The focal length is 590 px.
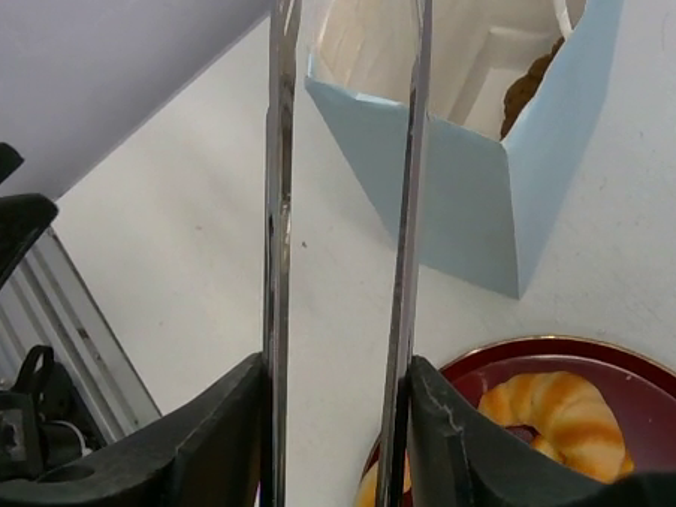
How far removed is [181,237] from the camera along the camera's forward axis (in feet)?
2.018

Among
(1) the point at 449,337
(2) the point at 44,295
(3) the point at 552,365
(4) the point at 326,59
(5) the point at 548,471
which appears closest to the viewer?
(5) the point at 548,471

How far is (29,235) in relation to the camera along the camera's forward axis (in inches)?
11.27

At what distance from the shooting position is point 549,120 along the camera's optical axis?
30.1 cm

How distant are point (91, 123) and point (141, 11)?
0.138 m

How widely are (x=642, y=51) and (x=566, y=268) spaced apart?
8.54 inches

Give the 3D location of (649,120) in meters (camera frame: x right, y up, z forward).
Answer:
(0.273, 0.116, 0.508)

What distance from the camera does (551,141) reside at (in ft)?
1.084

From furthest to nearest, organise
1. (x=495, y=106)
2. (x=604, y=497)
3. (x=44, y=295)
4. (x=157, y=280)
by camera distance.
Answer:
(x=44, y=295), (x=157, y=280), (x=495, y=106), (x=604, y=497)

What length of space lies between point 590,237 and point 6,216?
0.424 meters

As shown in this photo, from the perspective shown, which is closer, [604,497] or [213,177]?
[604,497]

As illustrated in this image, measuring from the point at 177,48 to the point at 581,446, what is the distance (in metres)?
0.587

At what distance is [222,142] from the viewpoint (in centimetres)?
63.9

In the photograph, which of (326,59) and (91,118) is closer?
(326,59)

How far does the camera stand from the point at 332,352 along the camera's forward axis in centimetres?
52.4

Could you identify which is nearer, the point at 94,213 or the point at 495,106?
the point at 495,106

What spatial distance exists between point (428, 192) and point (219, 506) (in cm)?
28.1

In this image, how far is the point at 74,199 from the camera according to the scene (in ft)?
2.227

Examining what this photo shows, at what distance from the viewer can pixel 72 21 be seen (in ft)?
1.957

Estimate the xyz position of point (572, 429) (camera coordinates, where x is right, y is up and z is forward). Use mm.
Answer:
(161, -121, 388)

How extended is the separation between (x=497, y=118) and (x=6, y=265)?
409 millimetres

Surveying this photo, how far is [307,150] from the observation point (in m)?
0.603

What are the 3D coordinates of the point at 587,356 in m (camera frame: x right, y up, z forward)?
(0.196, -0.081, 0.448)
